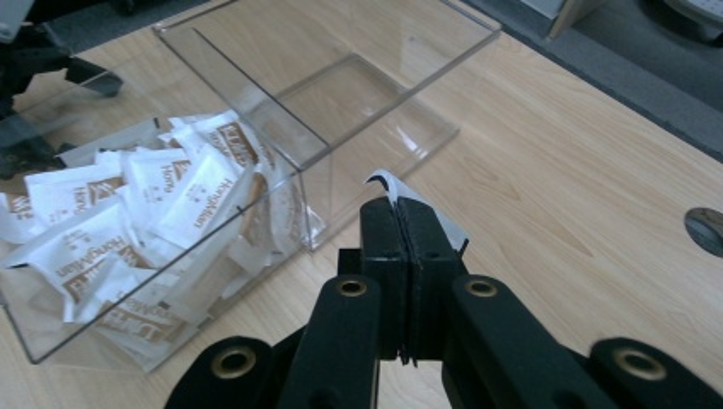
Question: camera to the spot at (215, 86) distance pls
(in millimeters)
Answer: 221 millimeters.

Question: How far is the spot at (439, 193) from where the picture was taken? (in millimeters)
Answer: 322 millimeters.

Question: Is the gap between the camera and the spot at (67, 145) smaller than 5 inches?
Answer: No.

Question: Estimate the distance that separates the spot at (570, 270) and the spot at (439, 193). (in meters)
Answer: 0.120 meters.

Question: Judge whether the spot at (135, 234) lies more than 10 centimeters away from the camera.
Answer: Yes.

